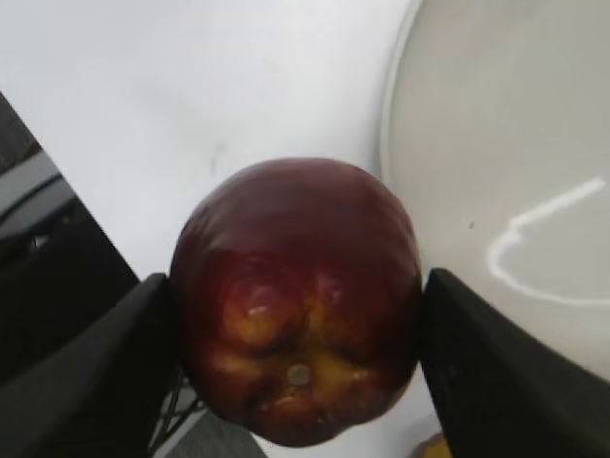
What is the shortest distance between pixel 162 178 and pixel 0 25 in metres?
0.114

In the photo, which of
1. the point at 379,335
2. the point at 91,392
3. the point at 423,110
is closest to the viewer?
the point at 91,392

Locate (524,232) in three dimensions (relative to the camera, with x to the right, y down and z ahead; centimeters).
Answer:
(10.1, 0.1, 22.1)

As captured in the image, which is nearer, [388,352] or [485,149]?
[388,352]

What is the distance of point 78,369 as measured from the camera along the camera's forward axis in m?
0.079

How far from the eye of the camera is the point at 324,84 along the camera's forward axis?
223 millimetres

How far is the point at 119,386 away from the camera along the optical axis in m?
0.080

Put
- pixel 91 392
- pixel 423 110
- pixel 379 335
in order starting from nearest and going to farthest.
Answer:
pixel 91 392, pixel 379 335, pixel 423 110

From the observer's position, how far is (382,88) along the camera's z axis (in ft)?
0.718

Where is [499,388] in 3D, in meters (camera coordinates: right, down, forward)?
(0.030, 0.025, 0.076)

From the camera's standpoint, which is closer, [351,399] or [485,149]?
[351,399]

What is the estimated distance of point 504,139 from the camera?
0.692 ft

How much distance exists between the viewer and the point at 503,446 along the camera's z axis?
75 millimetres

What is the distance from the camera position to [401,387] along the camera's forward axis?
0.110 metres

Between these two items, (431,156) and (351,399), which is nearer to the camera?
(351,399)

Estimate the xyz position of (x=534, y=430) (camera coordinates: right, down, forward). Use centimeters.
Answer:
(3.1, 2.7, 6.5)

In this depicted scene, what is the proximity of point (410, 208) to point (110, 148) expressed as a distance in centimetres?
15.7

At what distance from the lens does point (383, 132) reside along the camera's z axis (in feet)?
0.682

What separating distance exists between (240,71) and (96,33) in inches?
3.04

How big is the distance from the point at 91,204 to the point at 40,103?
5.8 cm

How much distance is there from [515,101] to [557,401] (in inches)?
6.61

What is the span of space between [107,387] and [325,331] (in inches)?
1.62

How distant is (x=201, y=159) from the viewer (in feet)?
0.797
